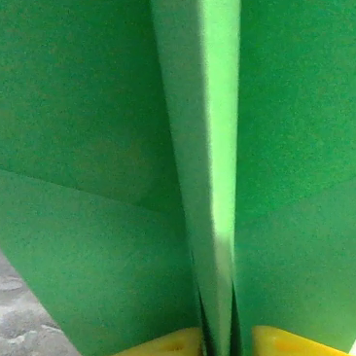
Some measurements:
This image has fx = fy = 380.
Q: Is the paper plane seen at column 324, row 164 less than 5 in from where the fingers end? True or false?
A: True
